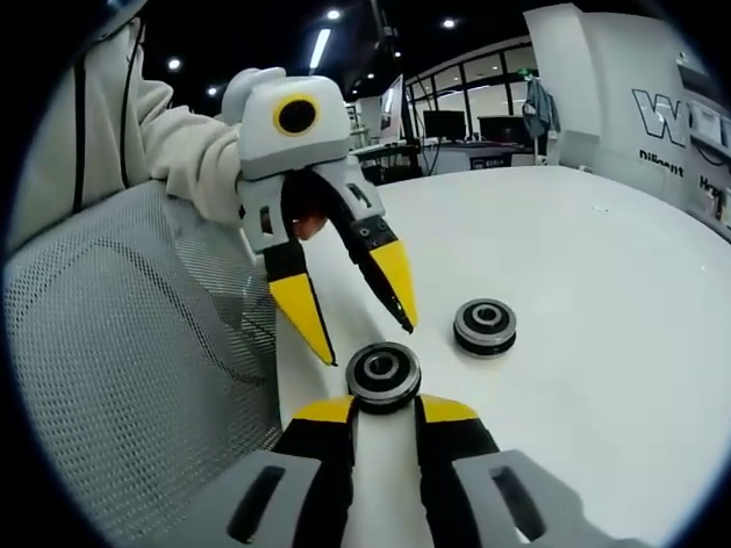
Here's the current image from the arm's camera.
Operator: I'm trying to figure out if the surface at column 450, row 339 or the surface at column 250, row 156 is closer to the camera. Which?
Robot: The surface at column 250, row 156.
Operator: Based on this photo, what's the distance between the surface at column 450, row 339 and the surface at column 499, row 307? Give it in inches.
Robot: 1.6 in.
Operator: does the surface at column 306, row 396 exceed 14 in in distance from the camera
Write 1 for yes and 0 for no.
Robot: 0
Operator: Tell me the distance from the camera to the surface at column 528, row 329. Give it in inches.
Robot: 5.7 in.
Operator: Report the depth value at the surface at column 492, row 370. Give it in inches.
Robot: 5.0 in.
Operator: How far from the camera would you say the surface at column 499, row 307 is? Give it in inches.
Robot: 5.8 in.
